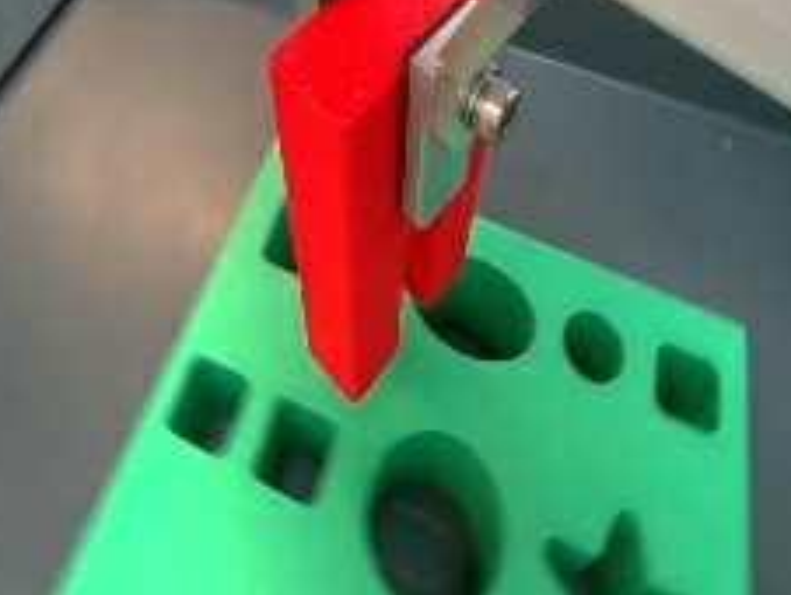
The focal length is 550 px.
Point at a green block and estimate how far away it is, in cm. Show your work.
Position in the image: (551, 453)
Opposite edges: (138, 432), (747, 432)
Apparent span = 747 - 138 = 609 px
Physical span ≈ 24.5 cm
Depth = focal length · physical span / apparent span = 550 · 24.5 / 609 = 22.1 cm
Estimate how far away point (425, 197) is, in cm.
13.2
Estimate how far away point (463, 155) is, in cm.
13.4
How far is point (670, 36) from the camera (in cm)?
34.1
